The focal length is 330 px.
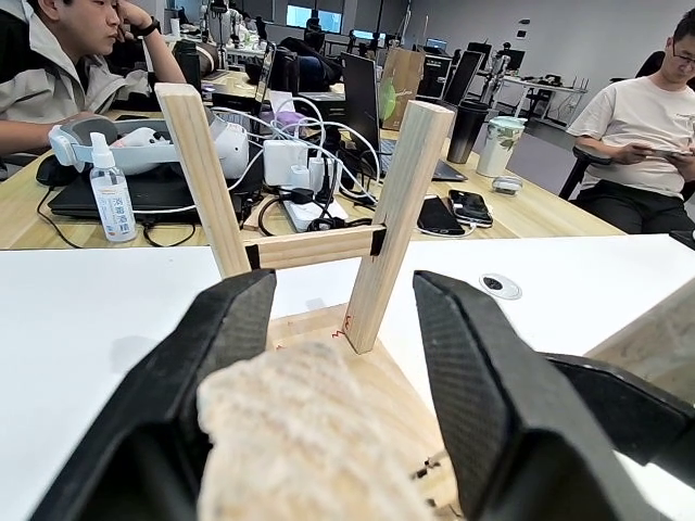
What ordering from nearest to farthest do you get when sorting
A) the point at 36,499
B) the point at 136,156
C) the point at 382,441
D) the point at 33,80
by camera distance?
the point at 382,441
the point at 36,499
the point at 136,156
the point at 33,80

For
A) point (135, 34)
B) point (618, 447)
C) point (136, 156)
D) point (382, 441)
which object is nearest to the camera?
point (382, 441)

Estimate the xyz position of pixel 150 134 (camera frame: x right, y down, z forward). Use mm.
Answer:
(-363, -251, 616)

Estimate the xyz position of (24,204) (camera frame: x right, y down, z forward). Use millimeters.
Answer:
(-492, -98, 499)

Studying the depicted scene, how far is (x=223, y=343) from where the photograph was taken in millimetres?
66

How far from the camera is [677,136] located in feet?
4.361

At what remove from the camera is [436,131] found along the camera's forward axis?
23.4 cm

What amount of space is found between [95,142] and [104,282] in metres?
0.168

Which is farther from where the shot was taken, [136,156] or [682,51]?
[682,51]

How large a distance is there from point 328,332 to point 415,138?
0.648 feet

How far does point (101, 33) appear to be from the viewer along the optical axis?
2.599 ft

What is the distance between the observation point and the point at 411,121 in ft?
0.805

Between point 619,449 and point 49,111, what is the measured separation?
1.076 meters

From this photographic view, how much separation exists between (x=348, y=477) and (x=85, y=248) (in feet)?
1.698

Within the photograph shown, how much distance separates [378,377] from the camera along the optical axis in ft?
0.950

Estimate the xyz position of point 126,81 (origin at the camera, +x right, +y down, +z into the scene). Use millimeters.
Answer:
(-642, -549, 964)

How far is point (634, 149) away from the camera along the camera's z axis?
1.294m

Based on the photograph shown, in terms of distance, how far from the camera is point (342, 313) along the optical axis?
359mm

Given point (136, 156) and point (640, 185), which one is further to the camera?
point (640, 185)

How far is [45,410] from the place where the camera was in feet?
0.834

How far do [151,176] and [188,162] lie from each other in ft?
1.521

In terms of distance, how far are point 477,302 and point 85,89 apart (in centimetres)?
114.9

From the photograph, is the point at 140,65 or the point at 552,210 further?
the point at 140,65
